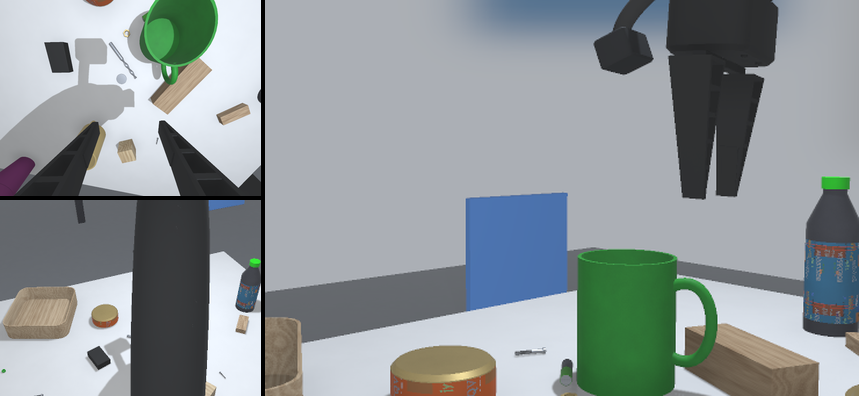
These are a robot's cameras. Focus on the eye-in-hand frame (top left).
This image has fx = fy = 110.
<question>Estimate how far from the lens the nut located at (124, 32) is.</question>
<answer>22.8 centimetres</answer>
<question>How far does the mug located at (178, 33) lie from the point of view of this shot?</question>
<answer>22.9 centimetres</answer>
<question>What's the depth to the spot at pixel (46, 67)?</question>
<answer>26.4 centimetres</answer>
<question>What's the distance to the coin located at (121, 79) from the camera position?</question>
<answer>26.8 centimetres</answer>
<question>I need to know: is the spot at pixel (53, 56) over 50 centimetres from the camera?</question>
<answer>no</answer>
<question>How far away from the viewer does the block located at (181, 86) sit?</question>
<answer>23.3 centimetres</answer>
